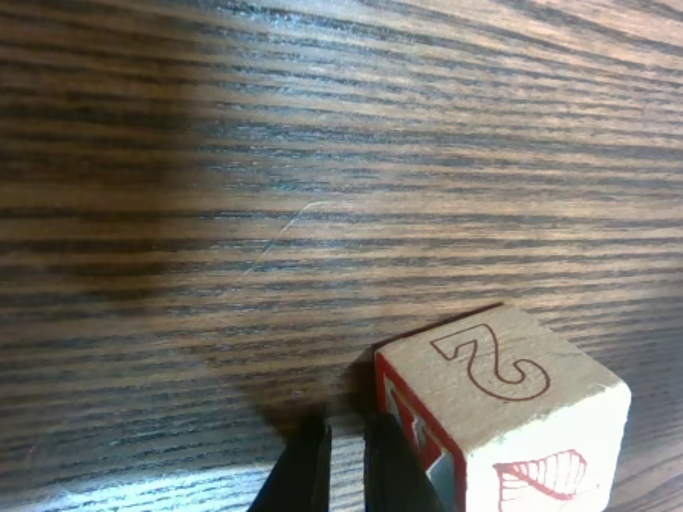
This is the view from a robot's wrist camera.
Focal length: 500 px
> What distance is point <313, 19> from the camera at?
6.7 cm
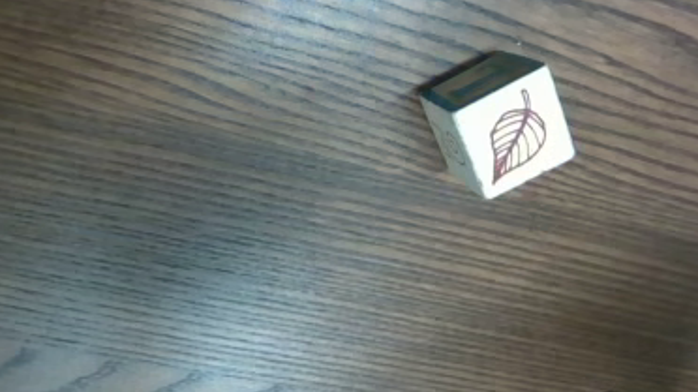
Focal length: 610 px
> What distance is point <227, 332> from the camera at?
22.1 cm
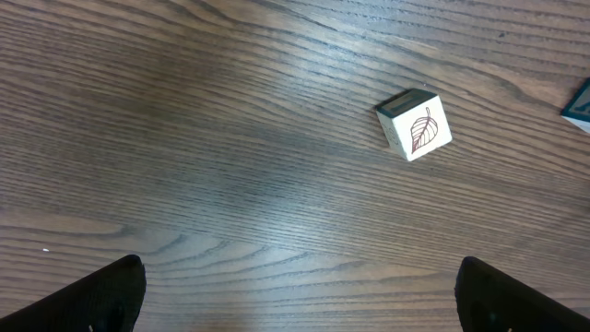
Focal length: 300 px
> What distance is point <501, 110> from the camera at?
20.8 cm
